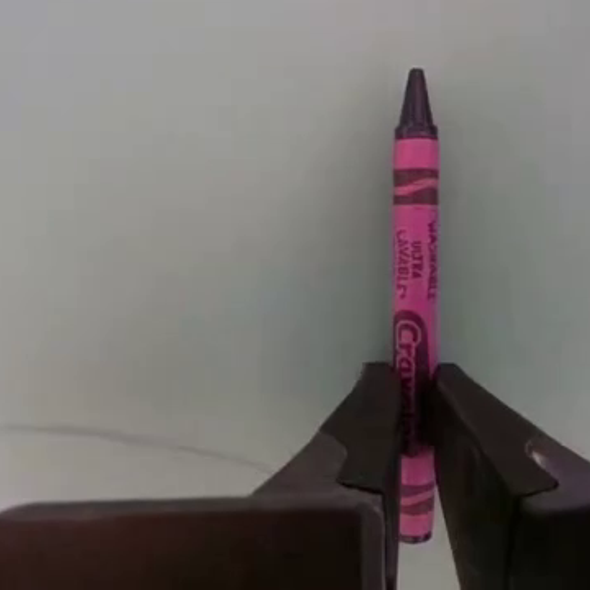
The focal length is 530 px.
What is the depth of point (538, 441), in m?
0.07
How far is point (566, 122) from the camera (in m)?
0.10
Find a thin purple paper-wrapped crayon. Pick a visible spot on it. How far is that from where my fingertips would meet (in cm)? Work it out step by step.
Where the fingertips would meet: pixel (415, 393), depth ≈ 11.0 cm
Thin purple paper-wrapped crayon: pixel (415, 246), depth ≈ 9.5 cm
Forward = object depth - fingertip depth = 9.5 - 11.0 = -1.5 cm
Right of the fingertips ≈ -0.1 cm
Down from the fingertips ≈ -2.9 cm
Straight-line distance = √(forward² + right² + down²) = √((-1.5)² + (-0.1)² + (-2.9)²) = 3.3 cm
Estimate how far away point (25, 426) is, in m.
0.11
